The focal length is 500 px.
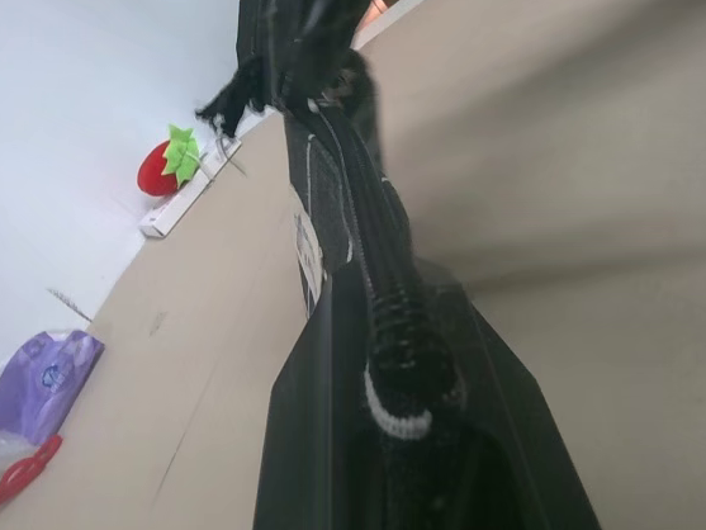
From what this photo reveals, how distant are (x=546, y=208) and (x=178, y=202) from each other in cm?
61.9

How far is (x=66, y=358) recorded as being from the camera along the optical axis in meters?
0.48

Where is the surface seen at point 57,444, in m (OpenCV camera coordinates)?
(-0.276, 0.168, 0.456)

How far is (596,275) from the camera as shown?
173 mm

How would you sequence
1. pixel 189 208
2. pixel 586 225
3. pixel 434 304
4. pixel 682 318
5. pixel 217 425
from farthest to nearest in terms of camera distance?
pixel 189 208 → pixel 217 425 → pixel 586 225 → pixel 682 318 → pixel 434 304

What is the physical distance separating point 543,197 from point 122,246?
720 millimetres

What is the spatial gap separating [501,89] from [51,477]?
1.547ft

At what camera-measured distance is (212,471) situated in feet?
0.86

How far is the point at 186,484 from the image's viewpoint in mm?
271

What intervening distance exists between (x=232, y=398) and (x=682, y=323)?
0.23 m

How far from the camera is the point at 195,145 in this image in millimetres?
694

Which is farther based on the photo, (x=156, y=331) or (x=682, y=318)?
(x=156, y=331)

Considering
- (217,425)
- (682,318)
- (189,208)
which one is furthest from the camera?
(189,208)

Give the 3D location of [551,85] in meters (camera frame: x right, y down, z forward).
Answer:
(0.108, -0.098, 0.269)

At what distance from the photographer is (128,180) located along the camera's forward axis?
0.82 m

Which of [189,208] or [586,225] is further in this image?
[189,208]

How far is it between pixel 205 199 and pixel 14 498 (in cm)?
41.7

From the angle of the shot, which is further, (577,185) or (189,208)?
(189,208)

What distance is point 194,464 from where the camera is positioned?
0.28 metres

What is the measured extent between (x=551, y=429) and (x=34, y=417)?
56.3 cm

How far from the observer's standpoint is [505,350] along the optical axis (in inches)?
2.74

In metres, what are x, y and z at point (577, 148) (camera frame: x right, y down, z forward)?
(0.100, -0.052, 0.223)

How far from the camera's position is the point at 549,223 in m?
0.20
